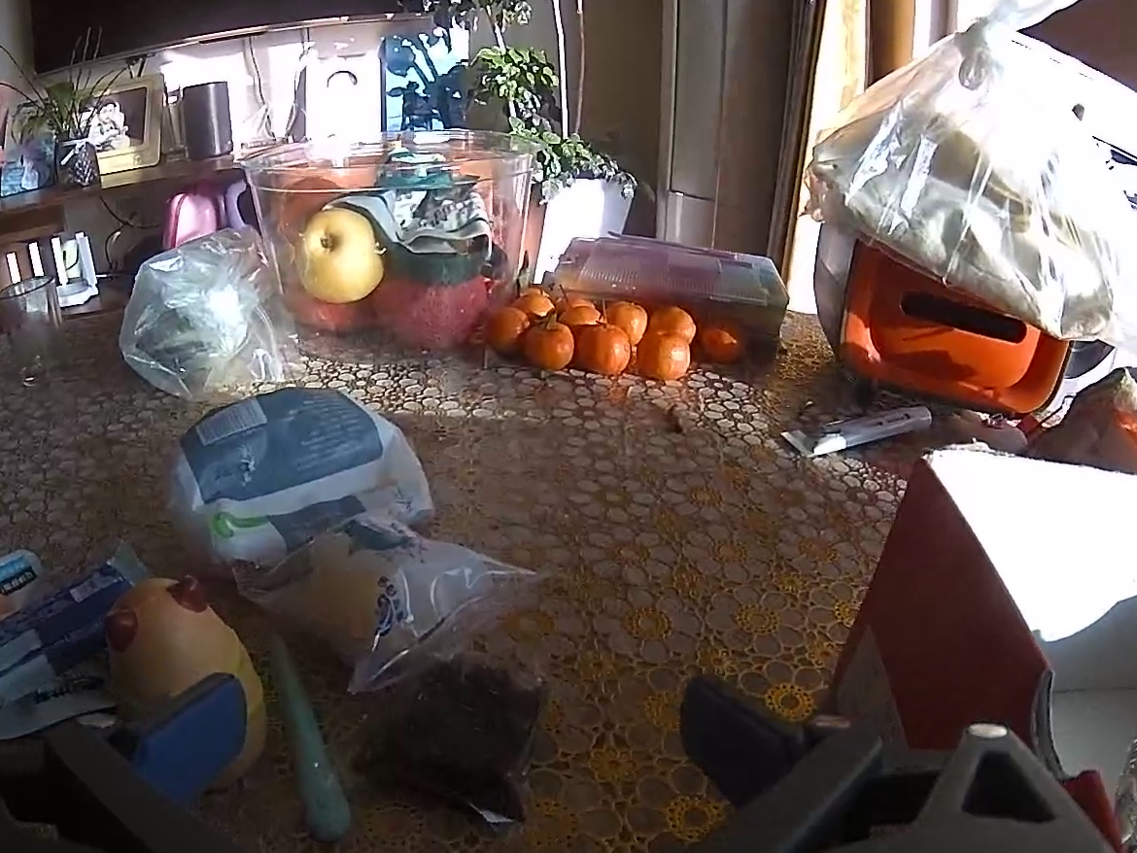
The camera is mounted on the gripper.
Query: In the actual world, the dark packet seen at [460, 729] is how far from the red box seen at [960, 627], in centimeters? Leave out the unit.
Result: 15.5
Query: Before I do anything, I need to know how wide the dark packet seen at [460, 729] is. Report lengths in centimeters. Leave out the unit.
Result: 5.1
